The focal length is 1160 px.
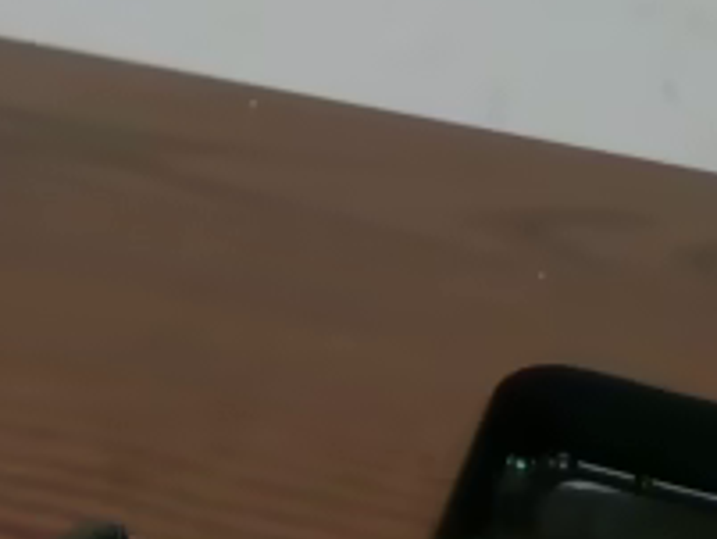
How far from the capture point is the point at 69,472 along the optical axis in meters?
0.383

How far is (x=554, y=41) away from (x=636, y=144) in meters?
0.068

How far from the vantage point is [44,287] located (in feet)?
1.527

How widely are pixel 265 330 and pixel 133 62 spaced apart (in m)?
0.231

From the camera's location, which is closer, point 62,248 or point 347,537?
point 347,537

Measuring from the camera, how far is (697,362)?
0.451 meters

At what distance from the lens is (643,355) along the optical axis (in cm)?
45.3

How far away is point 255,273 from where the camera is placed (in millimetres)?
483

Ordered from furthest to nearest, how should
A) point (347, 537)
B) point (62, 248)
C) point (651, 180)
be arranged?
point (651, 180), point (62, 248), point (347, 537)

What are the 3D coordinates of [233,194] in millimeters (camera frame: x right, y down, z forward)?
(-52, -34, 535)

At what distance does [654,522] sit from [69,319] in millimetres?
222

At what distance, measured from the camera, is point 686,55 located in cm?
54.1

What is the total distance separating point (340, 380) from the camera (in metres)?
0.429

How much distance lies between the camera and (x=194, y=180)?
545 millimetres

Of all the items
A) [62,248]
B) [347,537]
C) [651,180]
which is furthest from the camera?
[651,180]

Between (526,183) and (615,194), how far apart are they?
0.145 feet

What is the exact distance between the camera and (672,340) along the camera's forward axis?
462mm

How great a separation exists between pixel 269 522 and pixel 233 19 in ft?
0.999

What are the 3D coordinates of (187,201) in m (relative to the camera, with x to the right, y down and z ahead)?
(-0.070, -0.030, 0.529)

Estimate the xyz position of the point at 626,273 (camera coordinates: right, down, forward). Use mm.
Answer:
(119, 2, 506)

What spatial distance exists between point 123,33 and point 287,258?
190mm
